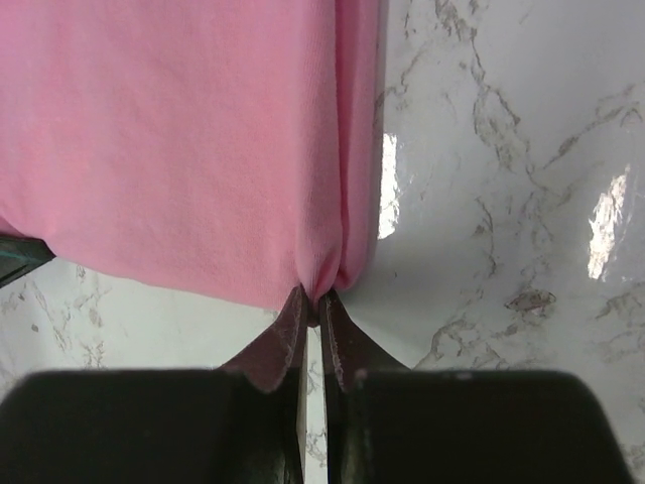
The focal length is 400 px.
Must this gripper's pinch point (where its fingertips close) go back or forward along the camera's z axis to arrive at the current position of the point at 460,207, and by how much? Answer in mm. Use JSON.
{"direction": "back", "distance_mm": 30}

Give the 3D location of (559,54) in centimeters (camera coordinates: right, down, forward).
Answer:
(6.0, -4.7, 9.7)

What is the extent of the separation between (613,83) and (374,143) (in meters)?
0.063

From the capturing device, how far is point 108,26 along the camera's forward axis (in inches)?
6.44

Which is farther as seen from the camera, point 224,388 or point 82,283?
point 82,283

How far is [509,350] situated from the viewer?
12.4cm

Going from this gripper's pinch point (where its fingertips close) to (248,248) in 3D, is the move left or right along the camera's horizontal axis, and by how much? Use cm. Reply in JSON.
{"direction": "left", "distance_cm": 2.7}

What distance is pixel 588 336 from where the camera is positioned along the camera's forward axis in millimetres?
112

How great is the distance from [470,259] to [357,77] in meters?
0.066

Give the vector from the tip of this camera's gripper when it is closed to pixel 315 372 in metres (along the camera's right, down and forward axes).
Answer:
(0.000, 0.034, 0.018)

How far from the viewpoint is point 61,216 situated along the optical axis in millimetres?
211

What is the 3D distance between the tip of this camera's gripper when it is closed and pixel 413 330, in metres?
0.038

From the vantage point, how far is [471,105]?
0.110m

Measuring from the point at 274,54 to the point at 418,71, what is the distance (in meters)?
0.050

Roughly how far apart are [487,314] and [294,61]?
0.101m

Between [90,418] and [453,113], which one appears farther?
[453,113]

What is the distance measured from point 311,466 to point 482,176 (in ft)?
0.502

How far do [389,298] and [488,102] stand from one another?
2.77 inches

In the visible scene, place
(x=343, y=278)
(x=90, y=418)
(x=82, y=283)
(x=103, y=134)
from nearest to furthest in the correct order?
(x=90, y=418), (x=343, y=278), (x=103, y=134), (x=82, y=283)

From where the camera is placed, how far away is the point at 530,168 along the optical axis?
10.7cm

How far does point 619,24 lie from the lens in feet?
0.297

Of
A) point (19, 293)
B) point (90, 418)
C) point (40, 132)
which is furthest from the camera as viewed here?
point (19, 293)

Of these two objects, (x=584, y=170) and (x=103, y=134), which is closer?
(x=584, y=170)

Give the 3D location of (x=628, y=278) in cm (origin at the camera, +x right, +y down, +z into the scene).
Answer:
(8.1, 0.9, 10.3)

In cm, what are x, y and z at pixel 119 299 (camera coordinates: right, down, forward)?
(-11.7, 3.3, 22.8)

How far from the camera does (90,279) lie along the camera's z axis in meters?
0.238

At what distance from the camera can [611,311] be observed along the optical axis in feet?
0.351
